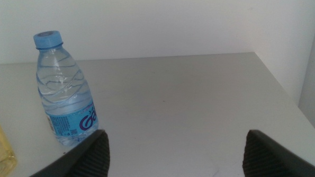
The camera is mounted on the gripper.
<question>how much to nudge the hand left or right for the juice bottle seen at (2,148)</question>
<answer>left by 23.0 cm</answer>
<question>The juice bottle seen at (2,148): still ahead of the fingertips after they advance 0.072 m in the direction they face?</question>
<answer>yes</answer>
